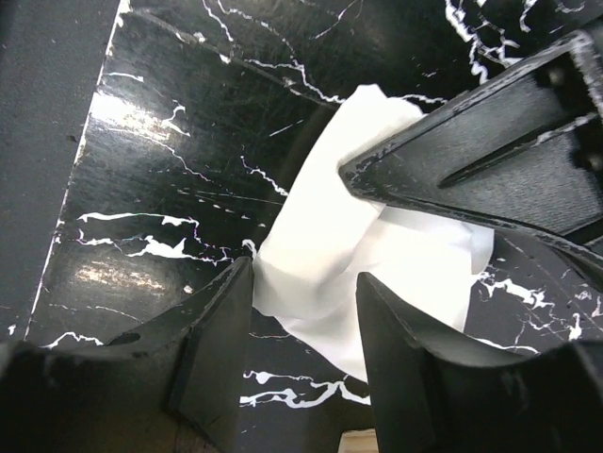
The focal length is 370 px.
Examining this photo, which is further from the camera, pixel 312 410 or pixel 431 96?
pixel 312 410

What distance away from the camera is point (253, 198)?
153 mm

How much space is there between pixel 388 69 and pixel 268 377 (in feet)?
0.498

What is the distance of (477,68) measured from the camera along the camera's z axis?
162mm

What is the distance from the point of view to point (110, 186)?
138 mm

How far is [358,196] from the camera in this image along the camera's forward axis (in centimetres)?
14.1

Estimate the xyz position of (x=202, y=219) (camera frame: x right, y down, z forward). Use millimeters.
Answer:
(-42, -4, 150)

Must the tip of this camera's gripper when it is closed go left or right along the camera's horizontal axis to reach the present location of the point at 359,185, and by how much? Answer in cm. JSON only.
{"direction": "right", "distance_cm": 2.2}

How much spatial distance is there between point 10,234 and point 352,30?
16.0 cm

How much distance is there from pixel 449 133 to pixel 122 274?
135mm

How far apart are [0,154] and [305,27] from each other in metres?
0.126

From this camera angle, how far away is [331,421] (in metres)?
0.200

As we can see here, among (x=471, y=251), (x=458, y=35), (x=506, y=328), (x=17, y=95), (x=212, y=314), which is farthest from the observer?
(x=506, y=328)

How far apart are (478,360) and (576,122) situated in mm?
88

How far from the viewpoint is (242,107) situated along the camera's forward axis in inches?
5.58

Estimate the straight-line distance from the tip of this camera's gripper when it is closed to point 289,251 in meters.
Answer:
0.012

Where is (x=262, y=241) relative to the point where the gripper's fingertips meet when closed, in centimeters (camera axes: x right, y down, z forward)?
(-1.7, -1.5, 1.1)

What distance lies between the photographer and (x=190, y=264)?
0.508 feet

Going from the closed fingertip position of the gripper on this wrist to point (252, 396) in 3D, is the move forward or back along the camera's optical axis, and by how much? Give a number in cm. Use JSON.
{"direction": "forward", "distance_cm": 3.3}

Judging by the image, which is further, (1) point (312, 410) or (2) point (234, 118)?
(1) point (312, 410)

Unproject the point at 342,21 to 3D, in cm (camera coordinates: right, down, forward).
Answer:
(1.4, -8.1, 14.2)

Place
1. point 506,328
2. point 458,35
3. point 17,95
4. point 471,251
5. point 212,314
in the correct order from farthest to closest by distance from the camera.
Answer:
point 506,328, point 471,251, point 458,35, point 17,95, point 212,314

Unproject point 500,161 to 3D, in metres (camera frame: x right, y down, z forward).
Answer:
(0.064, -0.023, 0.121)

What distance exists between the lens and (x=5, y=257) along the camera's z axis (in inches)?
5.91

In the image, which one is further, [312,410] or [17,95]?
[312,410]

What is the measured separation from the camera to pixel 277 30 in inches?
5.39

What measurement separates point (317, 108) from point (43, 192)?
115mm
